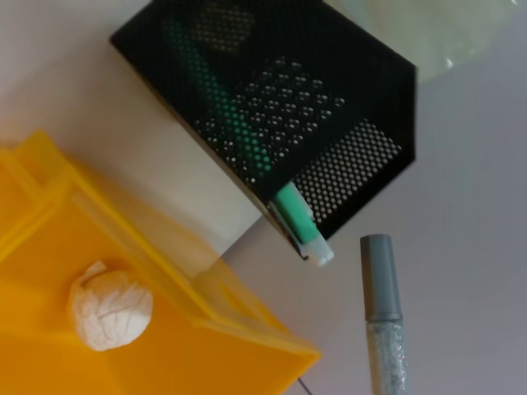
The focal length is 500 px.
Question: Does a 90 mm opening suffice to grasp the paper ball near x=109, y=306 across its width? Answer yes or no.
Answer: Yes.

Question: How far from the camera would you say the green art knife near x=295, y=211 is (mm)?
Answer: 216 mm.

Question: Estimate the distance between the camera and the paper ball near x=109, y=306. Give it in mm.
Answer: 298 mm.

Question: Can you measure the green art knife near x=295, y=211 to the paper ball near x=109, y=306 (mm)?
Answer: 147 mm.

